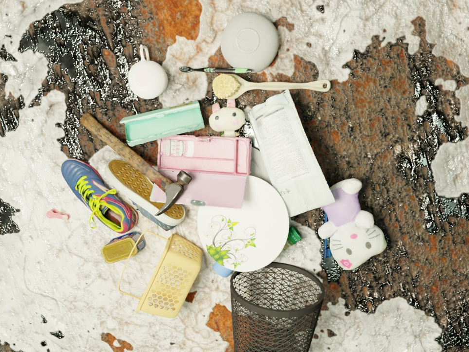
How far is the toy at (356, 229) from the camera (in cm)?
104.5
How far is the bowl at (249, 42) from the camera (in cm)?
101.6
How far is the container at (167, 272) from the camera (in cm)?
110.8
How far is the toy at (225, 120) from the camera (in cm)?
106.5
